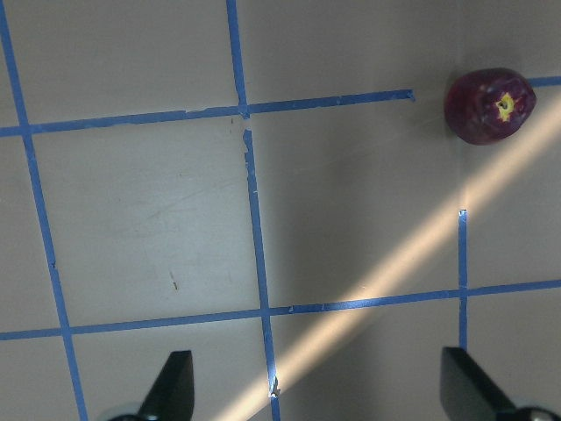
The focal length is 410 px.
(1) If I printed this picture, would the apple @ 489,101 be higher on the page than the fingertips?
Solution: Yes.
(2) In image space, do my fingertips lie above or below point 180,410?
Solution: In the image, the fingertips are above point 180,410.
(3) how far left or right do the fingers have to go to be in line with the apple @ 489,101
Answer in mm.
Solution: Close to 178 mm to the right.
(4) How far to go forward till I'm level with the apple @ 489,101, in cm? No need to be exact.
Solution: The apple @ 489,101: 24 cm.
